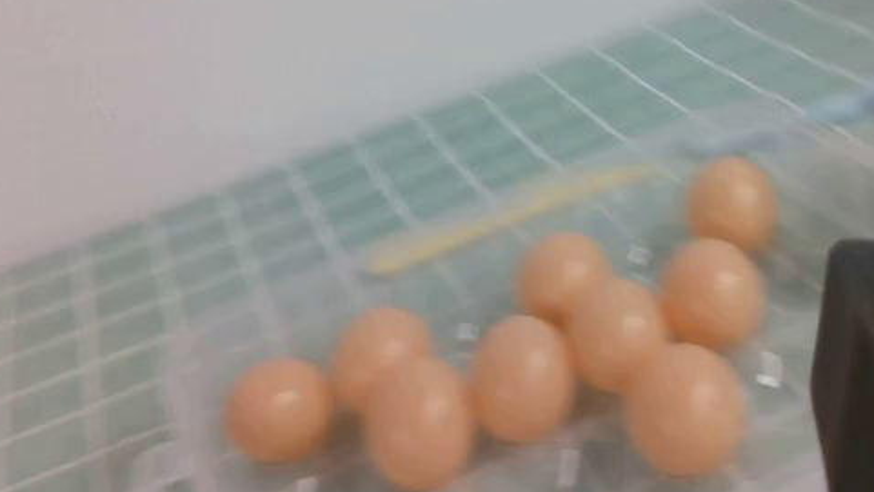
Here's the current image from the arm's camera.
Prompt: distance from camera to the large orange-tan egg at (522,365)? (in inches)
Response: Its depth is about 17.1 inches.

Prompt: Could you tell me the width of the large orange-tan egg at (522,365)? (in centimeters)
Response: It measures about 4.0 centimeters.

